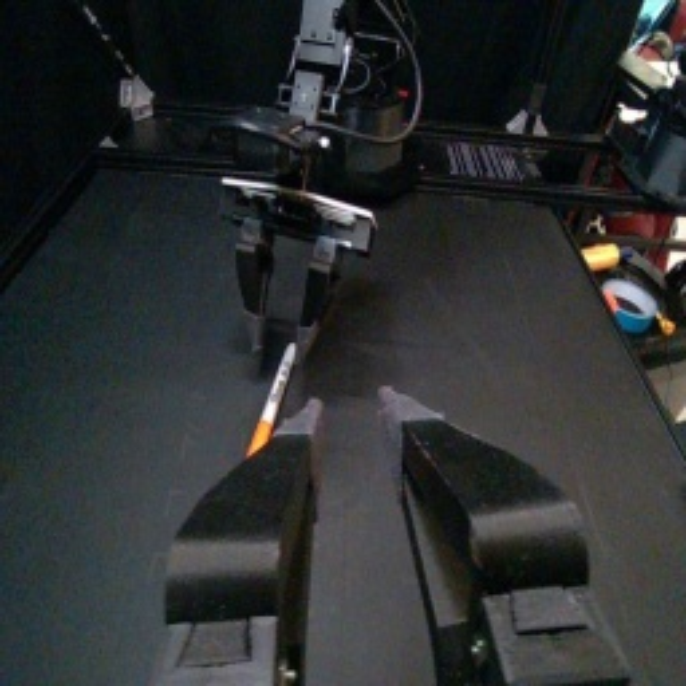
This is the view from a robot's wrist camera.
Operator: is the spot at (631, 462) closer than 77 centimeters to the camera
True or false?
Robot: True
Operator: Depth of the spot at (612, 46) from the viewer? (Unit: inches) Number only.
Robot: 30.0
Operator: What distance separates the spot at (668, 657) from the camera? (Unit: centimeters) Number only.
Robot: 29.7
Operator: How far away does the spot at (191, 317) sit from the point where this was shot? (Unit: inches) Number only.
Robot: 18.3
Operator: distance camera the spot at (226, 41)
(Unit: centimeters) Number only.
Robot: 77.6
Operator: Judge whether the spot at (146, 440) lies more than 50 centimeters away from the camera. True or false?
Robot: False
